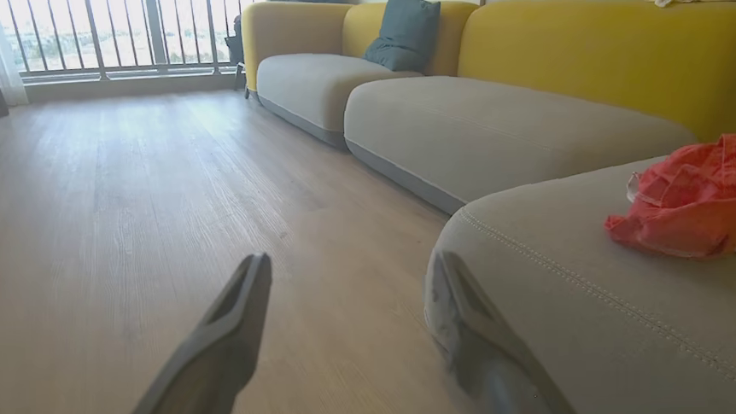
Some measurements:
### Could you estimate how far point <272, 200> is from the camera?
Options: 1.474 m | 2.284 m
1.474 m

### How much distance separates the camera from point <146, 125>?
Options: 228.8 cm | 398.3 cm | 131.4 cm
228.8 cm

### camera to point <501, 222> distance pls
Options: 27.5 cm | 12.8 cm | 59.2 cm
59.2 cm

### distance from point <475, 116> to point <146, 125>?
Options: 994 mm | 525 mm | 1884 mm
1884 mm

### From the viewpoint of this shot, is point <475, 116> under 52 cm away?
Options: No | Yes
No

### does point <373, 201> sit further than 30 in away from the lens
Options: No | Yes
Yes

